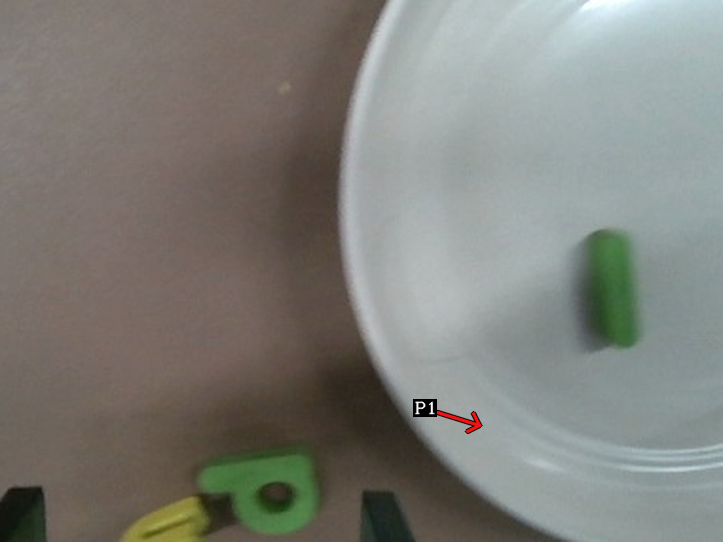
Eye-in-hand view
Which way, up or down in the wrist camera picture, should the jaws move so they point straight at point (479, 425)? up
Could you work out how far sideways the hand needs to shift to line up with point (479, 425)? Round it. right: 7 centimetres
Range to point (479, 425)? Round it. 20 centimetres
